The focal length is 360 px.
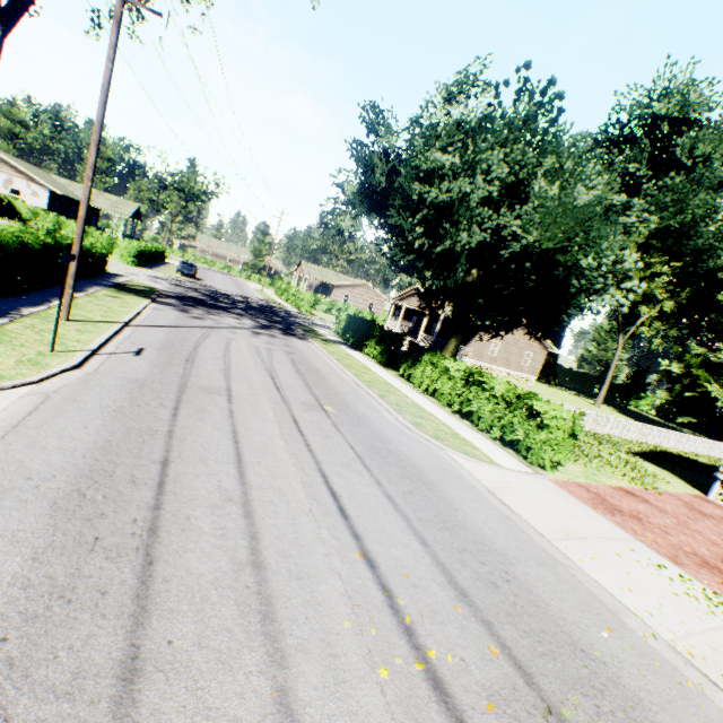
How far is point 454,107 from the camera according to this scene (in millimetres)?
14180

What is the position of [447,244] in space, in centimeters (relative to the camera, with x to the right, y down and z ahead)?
(309, -418, 1292)

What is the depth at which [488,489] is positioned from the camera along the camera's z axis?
866 cm

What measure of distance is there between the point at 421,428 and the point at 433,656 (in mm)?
7807

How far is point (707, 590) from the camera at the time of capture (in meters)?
7.22

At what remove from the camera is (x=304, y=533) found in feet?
16.9

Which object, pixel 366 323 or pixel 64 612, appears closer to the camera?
pixel 64 612

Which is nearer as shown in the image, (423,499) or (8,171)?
(423,499)

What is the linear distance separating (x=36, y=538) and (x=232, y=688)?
2589 millimetres

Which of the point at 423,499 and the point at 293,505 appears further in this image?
the point at 423,499

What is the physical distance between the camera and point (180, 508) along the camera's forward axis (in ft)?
15.9

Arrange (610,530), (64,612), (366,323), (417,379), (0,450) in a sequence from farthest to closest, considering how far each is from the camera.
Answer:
(366,323)
(417,379)
(610,530)
(0,450)
(64,612)

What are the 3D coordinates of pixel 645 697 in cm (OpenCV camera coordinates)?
(332, 392, 422)

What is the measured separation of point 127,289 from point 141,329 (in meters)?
8.39

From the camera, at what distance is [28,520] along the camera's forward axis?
395 cm

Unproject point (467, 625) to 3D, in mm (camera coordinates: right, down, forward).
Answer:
(1299, 3244, 4445)

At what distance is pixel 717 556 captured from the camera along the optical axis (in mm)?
9117

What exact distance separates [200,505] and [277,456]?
83.0 inches

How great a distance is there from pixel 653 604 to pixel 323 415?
25.3ft

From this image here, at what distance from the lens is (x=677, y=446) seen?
85.9 ft

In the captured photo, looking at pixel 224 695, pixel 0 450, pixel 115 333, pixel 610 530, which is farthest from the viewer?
pixel 115 333

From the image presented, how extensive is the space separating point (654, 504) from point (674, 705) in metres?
9.53

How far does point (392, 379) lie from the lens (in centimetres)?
1830
